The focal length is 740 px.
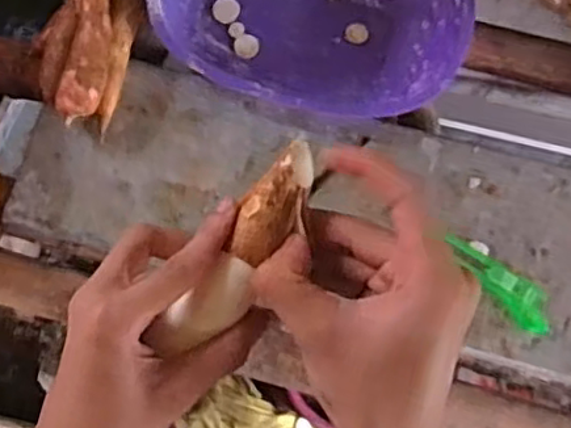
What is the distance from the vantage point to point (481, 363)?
0.721m

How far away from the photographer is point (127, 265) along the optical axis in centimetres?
37.2

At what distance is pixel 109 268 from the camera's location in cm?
37.0

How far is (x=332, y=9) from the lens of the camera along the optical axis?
81.9 cm

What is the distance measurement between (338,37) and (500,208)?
0.235 meters

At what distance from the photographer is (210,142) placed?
0.717m

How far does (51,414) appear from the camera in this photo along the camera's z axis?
36.3cm

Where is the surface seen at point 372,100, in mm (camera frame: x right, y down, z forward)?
(79, -114, 783)

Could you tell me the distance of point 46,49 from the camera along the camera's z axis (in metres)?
0.687

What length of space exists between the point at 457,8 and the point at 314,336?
0.511 meters

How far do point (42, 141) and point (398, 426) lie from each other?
466mm

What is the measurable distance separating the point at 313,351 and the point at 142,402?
84 millimetres

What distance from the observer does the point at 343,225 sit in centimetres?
37.7

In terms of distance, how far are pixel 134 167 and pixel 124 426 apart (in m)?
0.382

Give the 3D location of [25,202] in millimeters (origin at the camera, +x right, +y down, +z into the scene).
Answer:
(-243, -10, 662)

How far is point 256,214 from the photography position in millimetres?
364

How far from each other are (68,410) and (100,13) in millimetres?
439

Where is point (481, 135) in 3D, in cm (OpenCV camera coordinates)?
(36.1, -15.6, 159.1)
